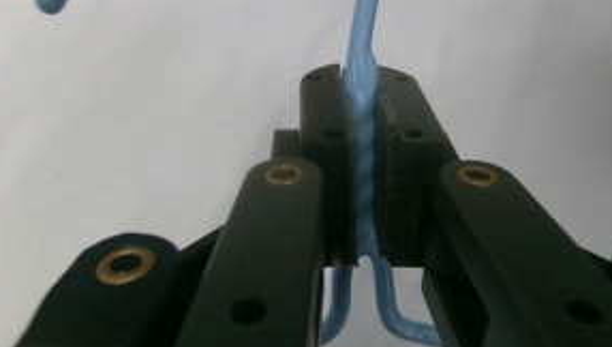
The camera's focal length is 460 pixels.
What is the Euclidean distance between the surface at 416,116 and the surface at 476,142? About 8.2 cm.
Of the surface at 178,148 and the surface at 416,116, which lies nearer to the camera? I'd say the surface at 416,116.
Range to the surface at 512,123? 16.7 cm from the camera.
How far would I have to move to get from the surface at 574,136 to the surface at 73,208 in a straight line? ~18.0 cm
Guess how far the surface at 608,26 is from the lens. Somewhere near 18.0 cm.
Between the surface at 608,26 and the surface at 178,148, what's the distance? It comes to 17.7 cm.
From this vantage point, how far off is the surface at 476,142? I'd say 16.5 cm.
